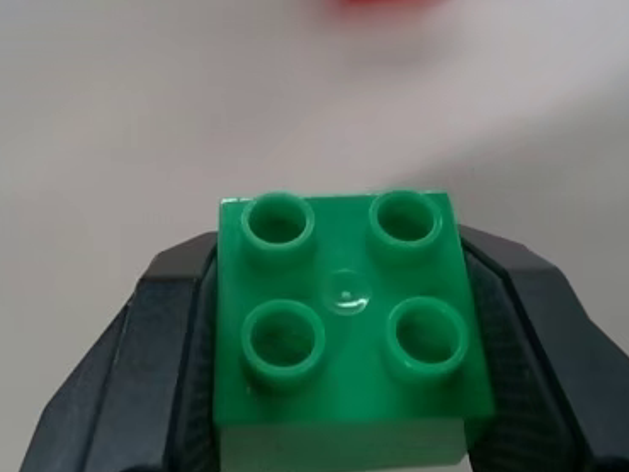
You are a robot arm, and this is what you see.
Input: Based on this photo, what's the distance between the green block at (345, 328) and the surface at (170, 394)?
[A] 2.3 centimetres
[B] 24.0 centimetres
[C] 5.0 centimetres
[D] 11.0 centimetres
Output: A
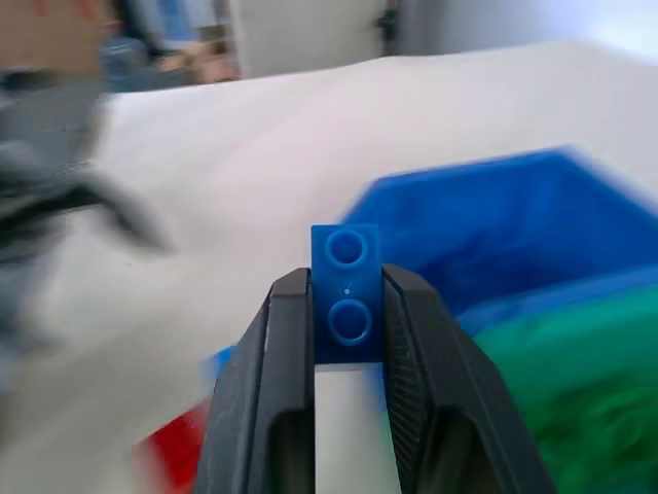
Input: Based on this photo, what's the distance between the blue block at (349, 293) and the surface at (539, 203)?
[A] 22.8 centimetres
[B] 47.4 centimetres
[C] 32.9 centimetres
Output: A
